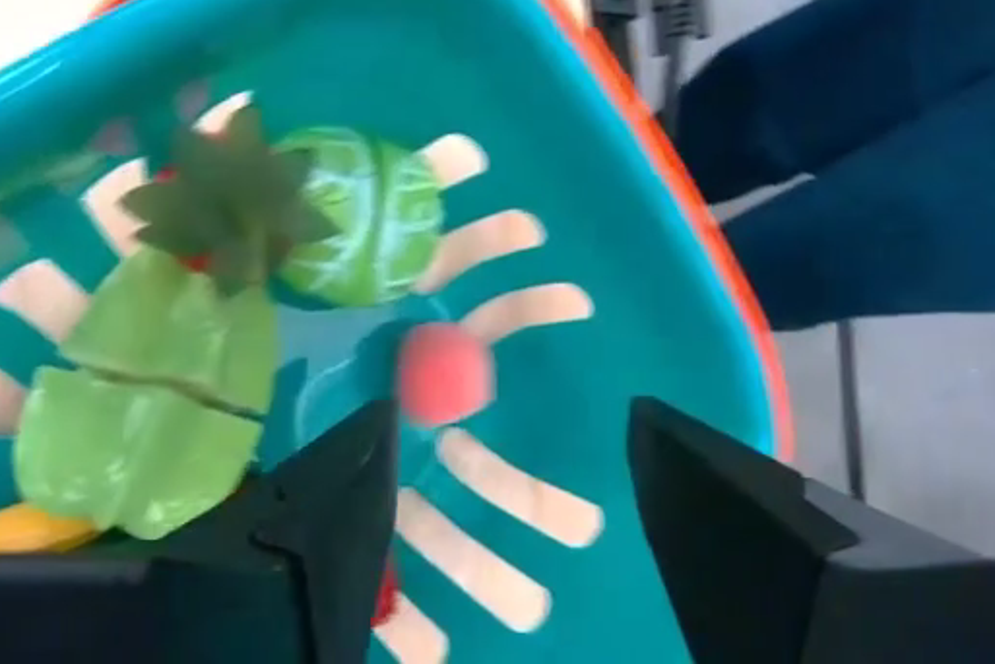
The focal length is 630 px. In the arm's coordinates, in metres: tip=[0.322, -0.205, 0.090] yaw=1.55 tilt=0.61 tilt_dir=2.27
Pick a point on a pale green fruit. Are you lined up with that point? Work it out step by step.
Pale green fruit: pixel (150, 397)
Spot straight below the gripper: (352, 391)
Error right in the image ~ -0.058 m
Error up in the image ~ 0.004 m
Image right, in the arm's axes = (cos(yaw), sin(yaw)) = (cos(1.55), sin(1.55)) = (0.021, 1.000)
Image up, in the arm's axes = (-sin(yaw), cos(yaw)) = (-1.000, 0.021)
Move = error right * image right + error up * image up = -0.058 * (0.021, 1.000) + 0.004 * (-1.000, 0.021) = (-0.005, -0.058) m
New position = tip + move = (0.322, -0.205) + (-0.005, -0.058) = (0.317, -0.263) m
Distance to move = sqrt((-0.005)**2 + (-0.058)**2) = 0.058 m
Lined up (within 0.02 m)? 0.058 >= 0.02, so no
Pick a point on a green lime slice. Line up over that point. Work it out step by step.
Green lime slice: pixel (361, 212)
Spot straight below the gripper: (352, 391)
Error right in the image ~ -0.013 m
Error up in the image ~ 0.047 m
Image right, in the arm's axes = (cos(yaw), sin(yaw)) = (cos(1.55), sin(1.55)) = (0.021, 1.000)
Image up, in the arm's axes = (-sin(yaw), cos(yaw)) = (-1.000, 0.021)
Move = error right * image right + error up * image up = -0.013 * (0.021, 1.000) + 0.047 * (-1.000, 0.021) = (-0.047, -0.012) m
New position = tip + move = (0.322, -0.205) + (-0.047, -0.012) = (0.275, -0.217) m
Distance to move = sqrt((-0.047)**2 + (-0.012)**2) = 0.049 m
Lined up before moving (within 0.02 m)? 0.049 >= 0.02, so no
